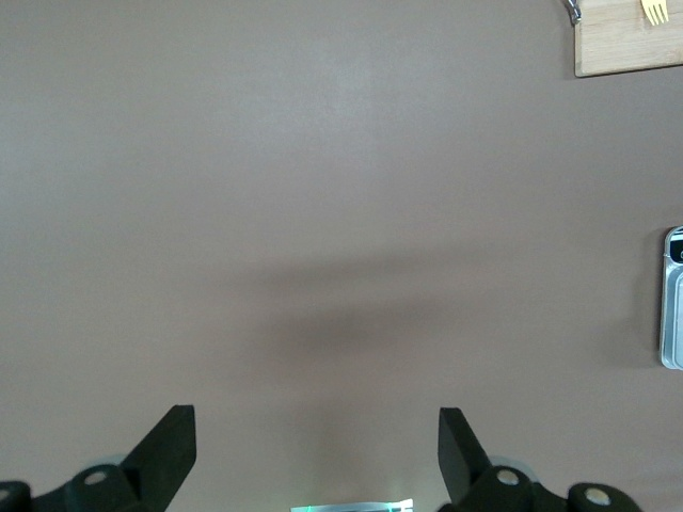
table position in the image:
314,422
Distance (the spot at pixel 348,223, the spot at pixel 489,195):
189 millimetres
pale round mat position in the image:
No pale round mat in this image
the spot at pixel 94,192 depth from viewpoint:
550 millimetres
